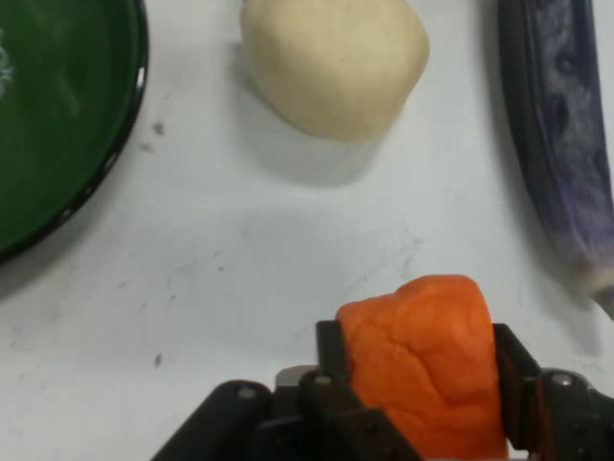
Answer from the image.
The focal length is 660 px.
Given the surface at (397, 362) and the surface at (353, 160), return the one closer to the camera.
surface at (397, 362)
What distance separates the eggplant seen at (559, 108) from the camera? Answer in centimetres. Leave out the unit.
30.6
Looking at this photo, what's the depth of the surface at (69, 81)? Answer in centimetres. Leave out the unit.
33.9
Between the surface at (513, 378) and the surface at (407, 250), which is nearer the lens?
surface at (513, 378)
Please report the distance between the lens and the surface at (507, 157). Answer in centimetres. Leave out the unit.
33.2
How far from the camera would you say the surface at (262, 446) is? Answer in centimetres. Leave out the unit.
12.9
how far away is the eggplant seen at (559, 108) from the surface at (507, 157)
Answer in centimetres. Leave out the unit.
3.6
